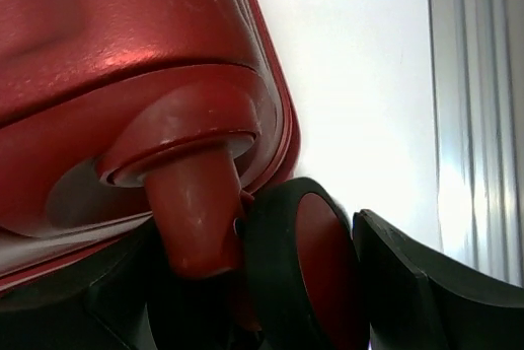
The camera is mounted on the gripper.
### Sliding the double caster wheel @ (306, 288) straight sideways in the image until it meets the metal rail @ (468, 115), which direction would it travel: left or right?
right

### From the viewpoint of someone facing the lens, which side is the double caster wheel @ (306, 288) on when compared to the luggage @ (64, 33), left or right?
left

### If you removed whichever of the metal rail @ (468, 115) or the luggage @ (64, 33) is further right in the image, which would remain?
the luggage

### First claim: the double caster wheel @ (306, 288) is nearer the camera than the metal rail @ (468, 115). Second claim: the metal rail @ (468, 115) is nearer the camera than the double caster wheel @ (306, 288). Which is false, the first claim or the second claim?
the second claim

### With focus locked on the double caster wheel @ (306, 288), does the metal rail @ (468, 115) sit behind the focus or in front of the focus?
behind the focus

